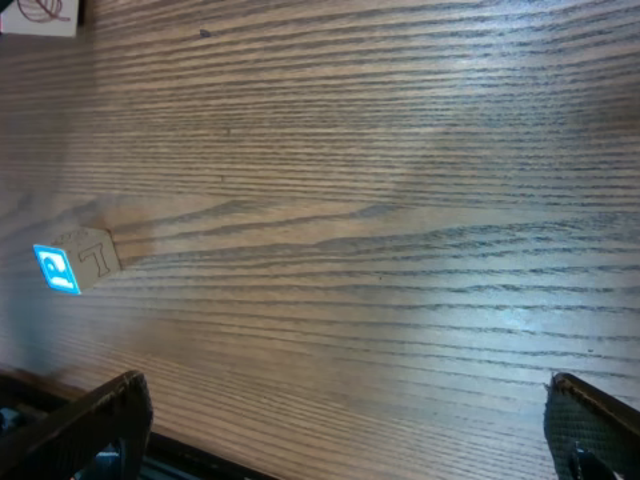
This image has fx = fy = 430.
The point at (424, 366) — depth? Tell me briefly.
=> Depth: 20.1cm.
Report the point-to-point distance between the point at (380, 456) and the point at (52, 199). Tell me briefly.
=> Somewhere around 26.0cm.
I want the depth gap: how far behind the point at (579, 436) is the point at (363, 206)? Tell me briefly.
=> Looks like 10.2cm.
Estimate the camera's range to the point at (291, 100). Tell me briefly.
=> It's roughly 17.7cm from the lens.
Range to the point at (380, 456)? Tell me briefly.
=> 24.2cm or so.
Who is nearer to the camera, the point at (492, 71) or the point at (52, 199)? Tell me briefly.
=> The point at (492, 71) is in front.
